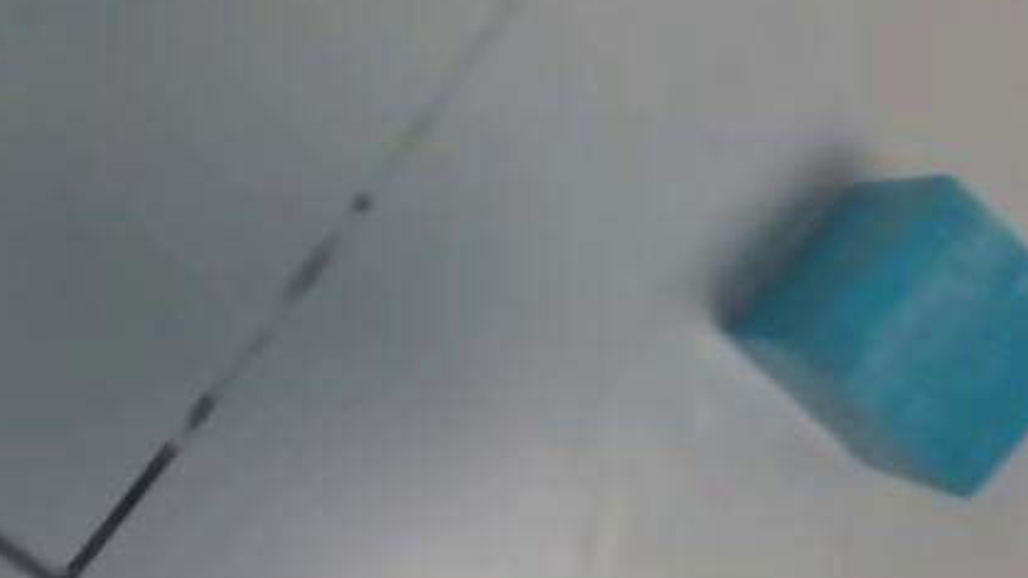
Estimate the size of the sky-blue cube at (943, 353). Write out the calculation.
Actual size: about 5.4 cm
Edges: (814, 231), (1027, 432)
Size in the image = sqrt((1027 - 814)^2 + (432 - 231)^2) = 293 px
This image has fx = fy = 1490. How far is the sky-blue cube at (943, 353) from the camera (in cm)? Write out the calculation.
Depth = focal length * actual size / size in the image = 1490 * 5.4 / 293 = 27.5 cm
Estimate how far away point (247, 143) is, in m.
0.281
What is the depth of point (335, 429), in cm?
28.5
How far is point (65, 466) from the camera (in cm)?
28.0
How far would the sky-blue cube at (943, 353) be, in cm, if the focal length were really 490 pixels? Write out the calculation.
Depth = focal length * actual size / size in the image = 490 * 5.4 / 293 = 9.0 cm
